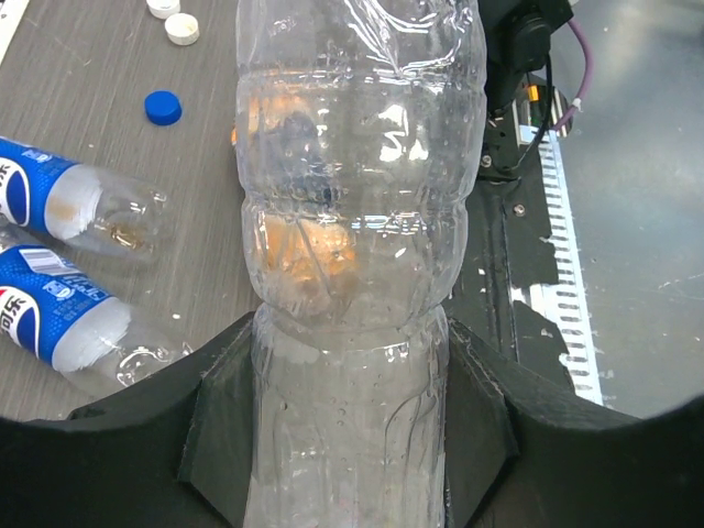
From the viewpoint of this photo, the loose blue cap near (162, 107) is 414 mm away.
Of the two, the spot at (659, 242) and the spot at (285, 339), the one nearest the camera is the spot at (285, 339).
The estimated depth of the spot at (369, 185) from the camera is 102 mm.
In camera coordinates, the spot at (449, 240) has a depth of 113 mm.
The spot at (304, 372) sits 112 mm from the camera.
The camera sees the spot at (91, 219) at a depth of 318 mm.
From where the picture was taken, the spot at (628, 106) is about 505 mm away.
